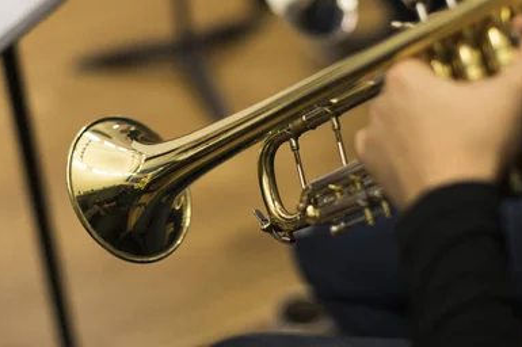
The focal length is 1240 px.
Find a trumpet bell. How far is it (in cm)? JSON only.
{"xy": [125, 191], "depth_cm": 97.0}
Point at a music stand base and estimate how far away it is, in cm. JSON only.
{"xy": [182, 56], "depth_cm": 203.1}
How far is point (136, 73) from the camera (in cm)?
202.6
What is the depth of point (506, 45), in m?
0.800
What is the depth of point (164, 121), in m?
1.876
